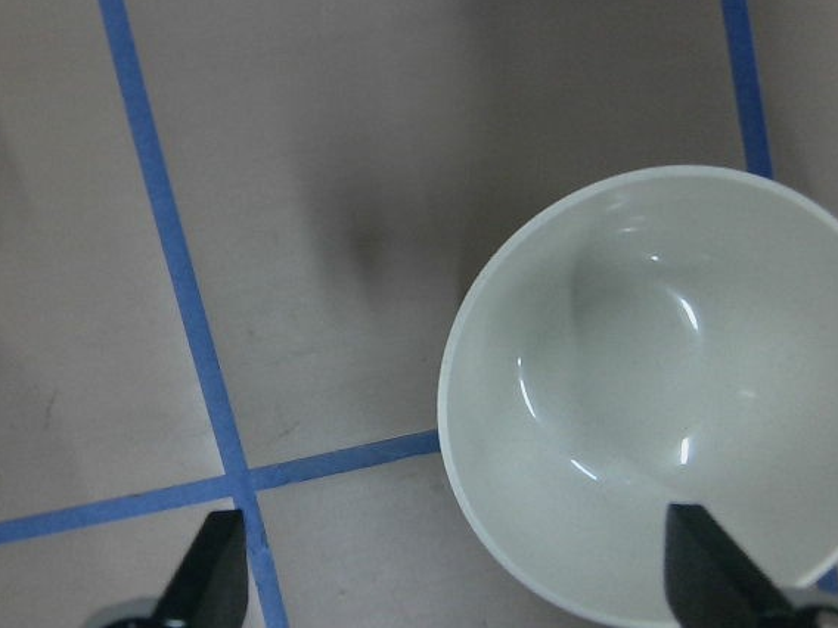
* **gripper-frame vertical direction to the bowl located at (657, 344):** up
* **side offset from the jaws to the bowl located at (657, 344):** 8 cm right
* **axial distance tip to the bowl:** 9 cm
